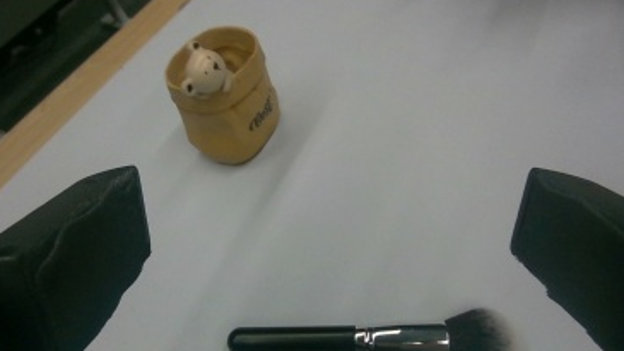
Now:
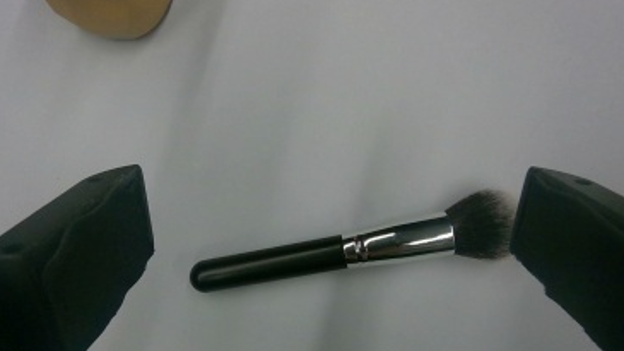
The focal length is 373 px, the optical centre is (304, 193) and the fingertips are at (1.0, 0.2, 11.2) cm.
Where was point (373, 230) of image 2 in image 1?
[382, 325]
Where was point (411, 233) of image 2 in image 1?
[413, 334]
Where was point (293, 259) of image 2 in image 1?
[312, 337]
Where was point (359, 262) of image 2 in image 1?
out of view
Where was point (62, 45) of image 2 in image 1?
[184, 162]
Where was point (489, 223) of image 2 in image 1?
[479, 333]
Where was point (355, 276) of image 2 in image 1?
out of view
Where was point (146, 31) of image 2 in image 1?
[242, 160]
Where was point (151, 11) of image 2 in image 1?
[249, 148]
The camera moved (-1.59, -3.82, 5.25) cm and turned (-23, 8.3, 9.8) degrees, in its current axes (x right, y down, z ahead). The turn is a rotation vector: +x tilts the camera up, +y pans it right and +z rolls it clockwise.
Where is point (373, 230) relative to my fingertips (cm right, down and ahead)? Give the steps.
Same point in image 1: (382, 325)
Lens distortion: small
Without the rotation = (382, 325) rotated by (23, -8.3, -9.8) degrees = (331, 160)
Disparity in y = 160 - 230 = -70 px
Pixels from centre = 160 - 193 = -33 px
Depth = (focal length · move down - pixels from centre · move ahead) / disparity = (373 · (-3.82) - (-33) · 5.25) / (-70) = (-1424.86 - (-173.25)) / (-70) = -1251.61 / (-70) = 17.9 cm
Right of the camera = (x - centre x) · depth / focal length = (373 - 304) · 17.9 / 373 = 3.3 cm
Down from the camera = (y - centre y) · depth / focal length = (230 - 193) · 17.9 / 373 = 1.8 cm
Offset = (right, down, depth) - fingertips = (3.3, 1.8, 17.9) - (1.0, 0.2, 11.2) = (2.3, 1.6, 6.7) cm
Is that point where the fingertips would close? no
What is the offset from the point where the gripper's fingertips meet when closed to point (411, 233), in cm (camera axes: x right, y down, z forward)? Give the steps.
Same point in image 1: (413, 334)
Lens distortion: small
Without the rotation = (413, 334) rotated by (23, -8.3, -9.8) degrees = (360, 163)
Disparity in y = 163 - 233 = -70 px
Pixels from centre = 163 - 193 = -30 px
Depth = (focal length · move down - pixels from centre · move ahead) / disparity = (373 · (-3.82) - (-30) · 5.25) / (-70) = (-1424.86 - (-157.5)) / (-70) = -1267.36 / (-70) = 18.1 cm
Right of the camera = (x - centre x) · depth / focal length = (411 - 304) · 18.1 / 373 = 5.2 cm
Down from the camera = (y - centre y) · depth / focal length = (233 - 193) · 18.1 / 373 = 1.9 cm
Offset = (right, down, depth) - fingertips = (5.2, 1.9, 18.1) - (1.0, 0.2, 11.2) = (4.2, 1.7, 6.9) cm
Is that point where the fingertips would close? no
